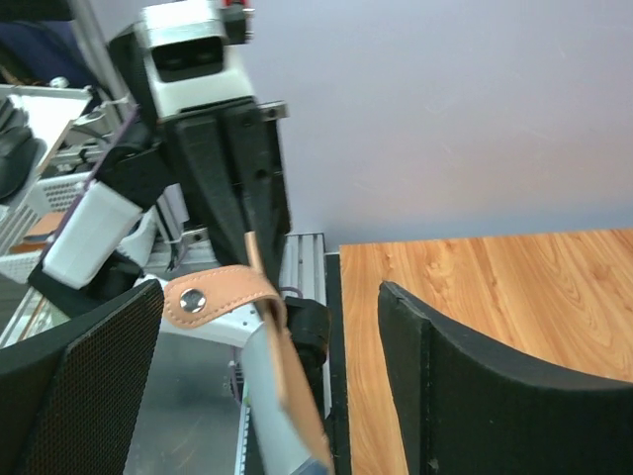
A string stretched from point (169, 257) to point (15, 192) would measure 39.3 cm.
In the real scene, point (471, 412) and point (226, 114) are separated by 21.3 cm, point to point.
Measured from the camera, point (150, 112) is 31.3 cm away.
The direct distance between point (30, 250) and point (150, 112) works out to 67.7 cm.
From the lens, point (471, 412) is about 7.8 cm away.
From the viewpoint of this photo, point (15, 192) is 44.7 cm away.
